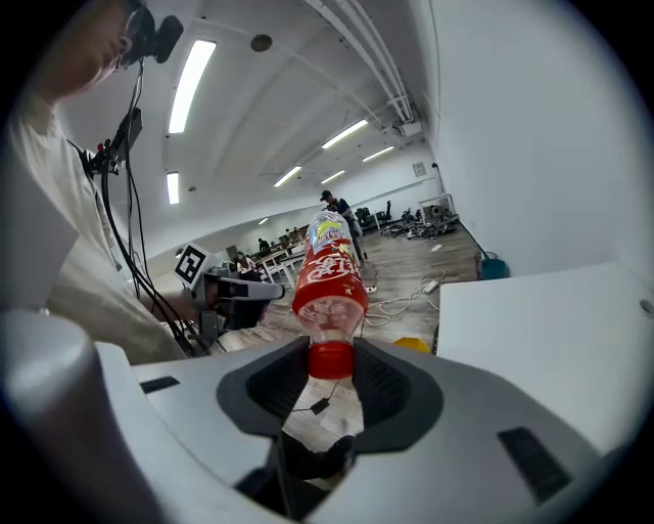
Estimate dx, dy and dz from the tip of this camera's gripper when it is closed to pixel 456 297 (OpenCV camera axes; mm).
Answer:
(322, 25, 203)

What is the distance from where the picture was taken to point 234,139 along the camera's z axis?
8.907 ft

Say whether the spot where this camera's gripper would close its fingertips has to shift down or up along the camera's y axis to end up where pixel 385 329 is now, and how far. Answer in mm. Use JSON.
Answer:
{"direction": "down", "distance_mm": 553}

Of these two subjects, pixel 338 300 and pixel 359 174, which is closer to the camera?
pixel 338 300

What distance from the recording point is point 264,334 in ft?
6.753

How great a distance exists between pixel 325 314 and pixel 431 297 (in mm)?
1800

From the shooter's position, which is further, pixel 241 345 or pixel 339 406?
pixel 241 345

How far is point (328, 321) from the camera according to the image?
11.2 cm

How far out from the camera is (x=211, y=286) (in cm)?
21.8

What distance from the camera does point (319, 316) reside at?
0.113 m

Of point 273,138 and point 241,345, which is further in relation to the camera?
point 273,138

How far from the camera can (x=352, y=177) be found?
5.848 metres

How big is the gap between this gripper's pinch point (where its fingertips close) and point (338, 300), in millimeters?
32

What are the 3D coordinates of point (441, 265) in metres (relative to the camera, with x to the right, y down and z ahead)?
(1.671, 0.002, 1.954)

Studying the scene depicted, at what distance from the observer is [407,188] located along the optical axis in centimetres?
505.6

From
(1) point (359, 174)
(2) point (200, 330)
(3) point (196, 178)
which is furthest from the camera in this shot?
(1) point (359, 174)

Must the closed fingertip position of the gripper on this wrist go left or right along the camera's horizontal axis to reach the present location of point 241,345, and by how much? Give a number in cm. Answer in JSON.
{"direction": "left", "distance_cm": 125.0}

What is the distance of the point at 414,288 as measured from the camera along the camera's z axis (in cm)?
177.1

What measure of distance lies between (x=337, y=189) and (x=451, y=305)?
6.912m

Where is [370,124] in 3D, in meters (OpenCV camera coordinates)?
(1.303, -4.285, 3.637)

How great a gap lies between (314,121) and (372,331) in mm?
4726

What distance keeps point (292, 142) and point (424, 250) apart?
4.491m

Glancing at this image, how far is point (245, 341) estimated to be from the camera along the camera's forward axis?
2.014 m

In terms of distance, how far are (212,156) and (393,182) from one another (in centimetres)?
590.3

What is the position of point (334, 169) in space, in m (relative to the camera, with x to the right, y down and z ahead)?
(0.306, -4.110, 5.976)

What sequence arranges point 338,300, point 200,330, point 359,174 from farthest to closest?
point 359,174, point 200,330, point 338,300

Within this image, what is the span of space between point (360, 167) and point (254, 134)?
13.633 ft
